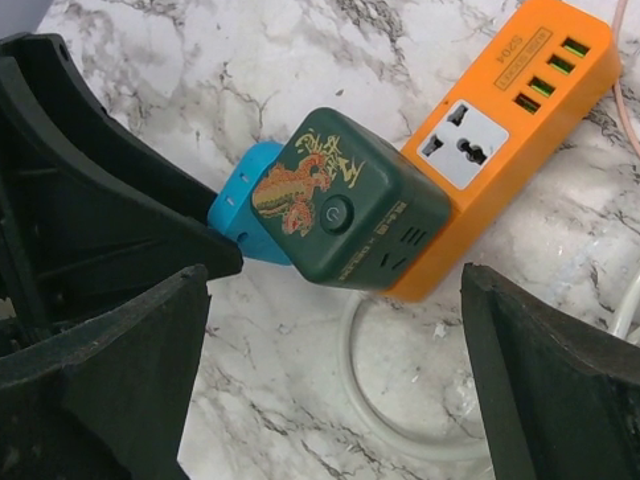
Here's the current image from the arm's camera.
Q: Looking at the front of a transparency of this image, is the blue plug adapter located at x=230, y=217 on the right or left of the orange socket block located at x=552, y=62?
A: left
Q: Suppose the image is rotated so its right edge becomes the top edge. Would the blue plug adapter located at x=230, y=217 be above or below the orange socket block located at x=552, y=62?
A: below
